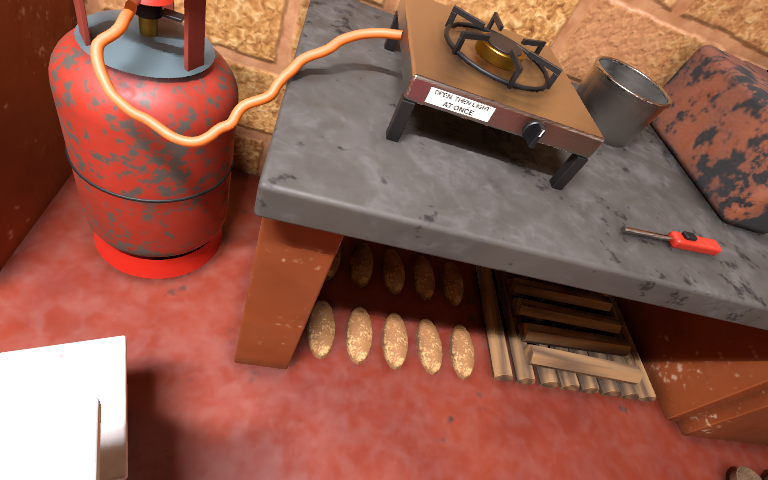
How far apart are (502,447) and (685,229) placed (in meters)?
0.649

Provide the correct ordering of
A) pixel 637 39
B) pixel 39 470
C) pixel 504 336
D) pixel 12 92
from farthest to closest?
1. pixel 504 336
2. pixel 637 39
3. pixel 12 92
4. pixel 39 470

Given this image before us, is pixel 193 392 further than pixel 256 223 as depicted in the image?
No

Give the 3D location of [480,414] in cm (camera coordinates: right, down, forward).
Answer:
(24.7, 44.7, 107.0)

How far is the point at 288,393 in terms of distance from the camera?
94.0cm

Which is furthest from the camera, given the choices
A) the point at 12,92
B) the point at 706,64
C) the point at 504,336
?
the point at 504,336

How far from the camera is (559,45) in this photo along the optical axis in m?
1.026

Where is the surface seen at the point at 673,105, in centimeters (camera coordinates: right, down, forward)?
(70.2, -32.6, 101.2)

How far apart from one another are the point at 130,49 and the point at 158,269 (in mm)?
508

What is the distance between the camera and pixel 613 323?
1.340 m

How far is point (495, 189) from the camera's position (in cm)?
64.9

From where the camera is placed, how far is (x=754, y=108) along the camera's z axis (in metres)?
0.831

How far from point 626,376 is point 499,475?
52.6 centimetres

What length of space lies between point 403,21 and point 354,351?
2.410ft

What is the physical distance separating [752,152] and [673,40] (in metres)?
0.375

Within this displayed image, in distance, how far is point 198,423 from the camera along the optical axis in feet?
2.765

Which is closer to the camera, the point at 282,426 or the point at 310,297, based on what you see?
the point at 310,297

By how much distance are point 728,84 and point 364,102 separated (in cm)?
80.5

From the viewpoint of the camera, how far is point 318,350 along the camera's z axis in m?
1.009

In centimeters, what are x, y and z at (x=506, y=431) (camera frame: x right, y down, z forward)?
(31.2, 48.8, 106.5)

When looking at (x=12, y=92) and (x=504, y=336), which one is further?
(x=504, y=336)

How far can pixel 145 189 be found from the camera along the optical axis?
2.535ft

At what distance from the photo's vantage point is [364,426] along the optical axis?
951 millimetres
